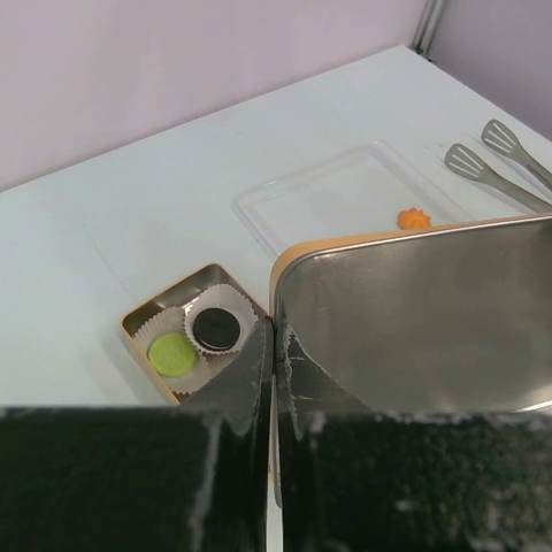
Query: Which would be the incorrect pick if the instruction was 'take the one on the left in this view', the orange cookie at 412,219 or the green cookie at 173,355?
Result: The orange cookie
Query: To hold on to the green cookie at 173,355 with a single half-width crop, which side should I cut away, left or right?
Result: Right
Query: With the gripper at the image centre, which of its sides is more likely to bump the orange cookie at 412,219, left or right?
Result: Right
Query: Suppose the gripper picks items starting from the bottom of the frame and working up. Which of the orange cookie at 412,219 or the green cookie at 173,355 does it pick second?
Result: The orange cookie
